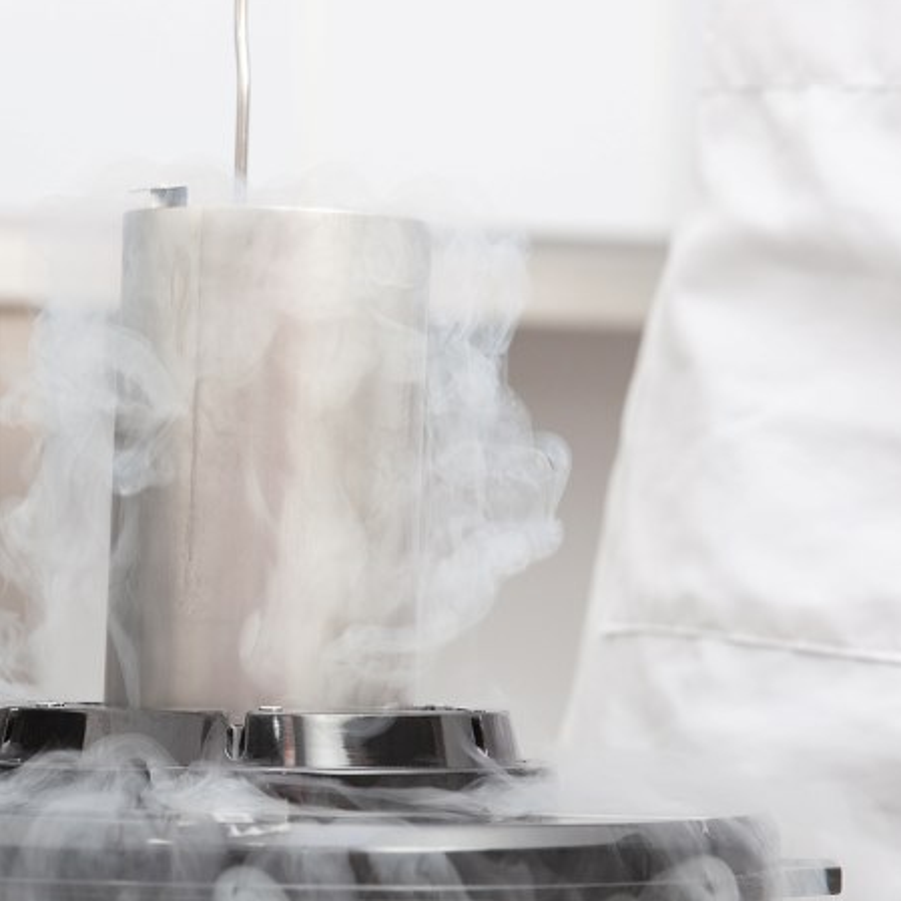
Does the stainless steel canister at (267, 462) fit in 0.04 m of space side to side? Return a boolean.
false

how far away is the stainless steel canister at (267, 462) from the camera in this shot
0.891 m

